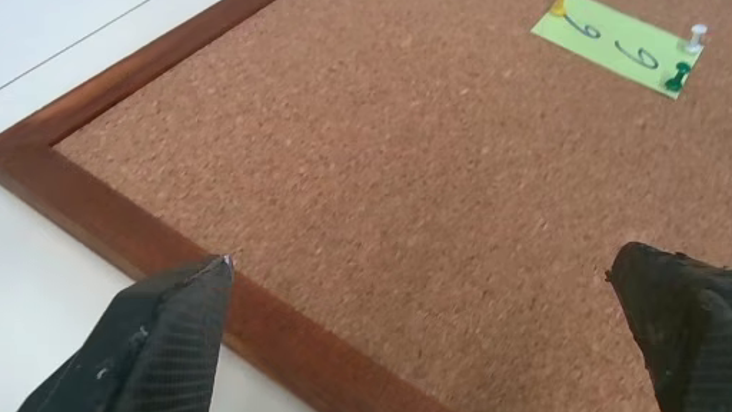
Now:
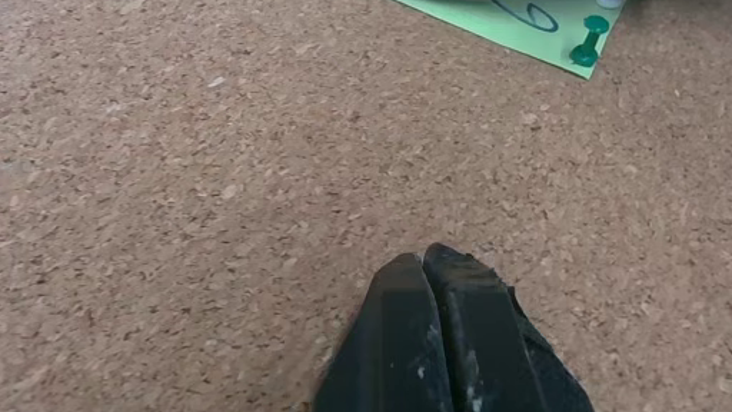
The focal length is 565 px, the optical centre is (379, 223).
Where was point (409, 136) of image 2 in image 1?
[573, 127]
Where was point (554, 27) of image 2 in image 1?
[655, 65]
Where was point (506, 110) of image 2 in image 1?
[626, 116]
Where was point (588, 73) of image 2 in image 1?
[675, 96]
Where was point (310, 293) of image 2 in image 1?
[533, 200]
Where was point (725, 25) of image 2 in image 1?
out of view
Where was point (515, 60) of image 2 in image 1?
[631, 86]
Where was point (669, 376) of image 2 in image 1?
[710, 251]
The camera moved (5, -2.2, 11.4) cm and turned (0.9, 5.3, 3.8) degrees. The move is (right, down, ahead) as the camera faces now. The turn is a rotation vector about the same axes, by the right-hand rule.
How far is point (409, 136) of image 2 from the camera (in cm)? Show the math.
Match in image 1: (573, 127)
Lens distortion: small
Without the rotation = (573, 127) rotated by (-0.9, -5.3, -3.8) degrees = (510, 128)
Shift in x = 510 - 409 = 101 px
Pixels from centre = 510 - 379 = 131 px
Depth = (focal length * move right - pixels from centre * move ahead) / shift = (565 * 5 - 131 * 11.4) / 101 = (2825 - 1493.4) / 101 = 1331.6 / 101 = 13.2 cm
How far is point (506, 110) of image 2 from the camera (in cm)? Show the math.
Match in image 1: (626, 116)
Lens distortion: small
Without the rotation = (626, 116) rotated by (-0.9, -5.3, -3.8) degrees = (558, 115)
Shift in x = 558 - 506 = 52 px
Pixels from centre = 558 - 379 = 179 px
Depth = (focal length * move right - pixels from centre * move ahead) / shift = (565 * 5 - 179 * 11.4) / 52 = (2825 - 2040.6) / 52 = 784.4 / 52 = 15.1 cm
